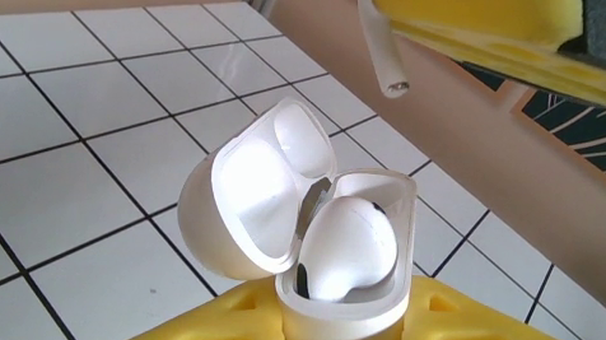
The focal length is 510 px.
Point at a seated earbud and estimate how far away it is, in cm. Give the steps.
Pixel: (349, 250)
Edges: (346, 196), (346, 293)
Apparent size = 293 − 196 = 97 px
True size ≈ 1.5 cm
Distance from the camera = focal length × true size / apparent size = 510 × 1.5 / 97 = 7.9 cm
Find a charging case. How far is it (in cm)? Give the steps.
Pixel: (245, 192)
Edges: (219, 147), (406, 305)
Apparent size = √((406 − 219)² + (305 − 147)²) = 245 px
True size ≈ 3.8 cm
Distance from the camera = focal length × true size / apparent size = 510 × 3.8 / 245 = 7.9 cm
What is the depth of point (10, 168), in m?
0.394
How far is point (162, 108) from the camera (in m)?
0.531
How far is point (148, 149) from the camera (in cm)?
47.6
